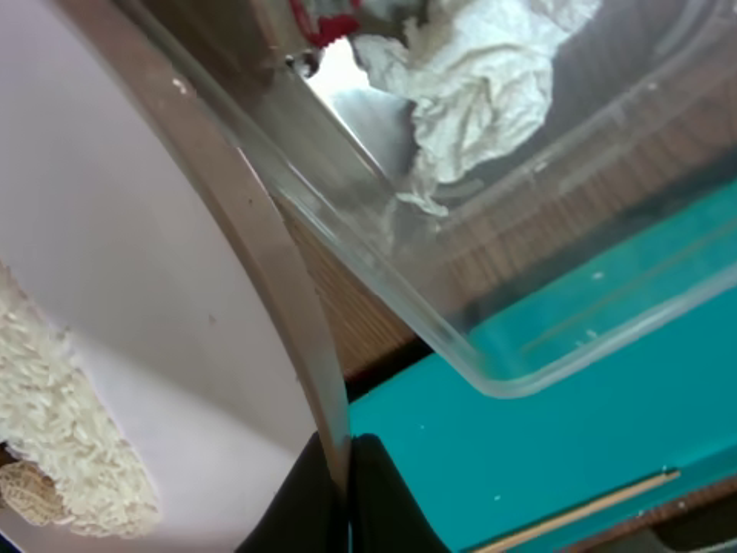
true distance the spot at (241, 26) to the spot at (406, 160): 9cm.
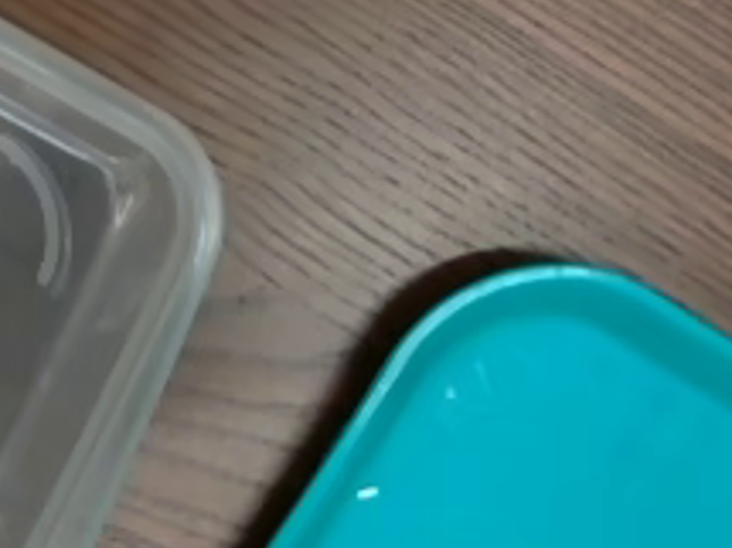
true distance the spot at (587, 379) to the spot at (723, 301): 4cm.
